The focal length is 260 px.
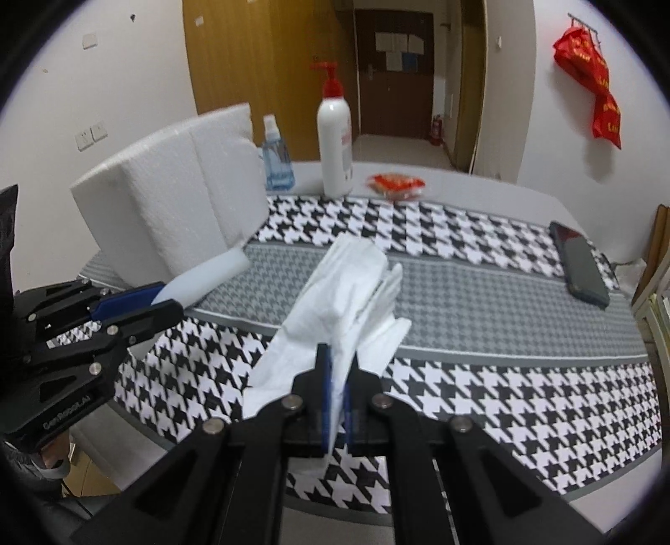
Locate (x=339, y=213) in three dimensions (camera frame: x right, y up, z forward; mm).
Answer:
(6, 95, 333)

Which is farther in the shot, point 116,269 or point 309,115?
point 309,115

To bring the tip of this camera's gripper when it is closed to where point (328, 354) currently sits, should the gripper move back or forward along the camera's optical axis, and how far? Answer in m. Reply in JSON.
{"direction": "back", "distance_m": 0.024}

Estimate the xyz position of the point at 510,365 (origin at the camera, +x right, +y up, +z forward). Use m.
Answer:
(0.145, -0.066, 0.168)

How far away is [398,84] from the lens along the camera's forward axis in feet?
8.73

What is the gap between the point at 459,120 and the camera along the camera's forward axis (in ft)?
6.60

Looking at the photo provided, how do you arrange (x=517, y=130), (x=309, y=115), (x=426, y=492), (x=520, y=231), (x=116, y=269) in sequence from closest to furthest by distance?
(x=426, y=492), (x=116, y=269), (x=520, y=231), (x=517, y=130), (x=309, y=115)

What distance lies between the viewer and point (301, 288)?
0.24 meters

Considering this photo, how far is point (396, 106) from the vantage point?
114.54 inches

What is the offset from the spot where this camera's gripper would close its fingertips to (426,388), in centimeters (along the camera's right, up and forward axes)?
(6.4, -3.8, 3.8)

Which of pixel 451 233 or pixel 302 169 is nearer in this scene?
pixel 451 233

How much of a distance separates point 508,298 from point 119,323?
0.31 meters

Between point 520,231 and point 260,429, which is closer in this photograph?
point 260,429

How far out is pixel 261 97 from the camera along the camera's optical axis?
1.09 m

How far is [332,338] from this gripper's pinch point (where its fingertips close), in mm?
20

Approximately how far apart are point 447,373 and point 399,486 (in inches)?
5.96

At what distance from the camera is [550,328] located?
18.5 centimetres

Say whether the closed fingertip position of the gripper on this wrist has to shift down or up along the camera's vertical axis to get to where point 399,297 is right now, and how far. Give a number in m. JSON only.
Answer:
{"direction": "up", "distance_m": 0.026}

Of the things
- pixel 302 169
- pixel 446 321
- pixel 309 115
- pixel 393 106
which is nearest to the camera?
pixel 446 321

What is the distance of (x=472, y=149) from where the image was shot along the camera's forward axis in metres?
2.13

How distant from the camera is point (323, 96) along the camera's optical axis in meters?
0.27

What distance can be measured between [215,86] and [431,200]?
1513 mm

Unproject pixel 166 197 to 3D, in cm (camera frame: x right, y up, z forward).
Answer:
(-13.6, 7.1, 16.5)

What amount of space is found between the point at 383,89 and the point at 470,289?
3.77 metres

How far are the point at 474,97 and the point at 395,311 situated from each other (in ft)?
8.97

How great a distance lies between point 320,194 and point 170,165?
24.9cm

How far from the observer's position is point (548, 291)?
217mm
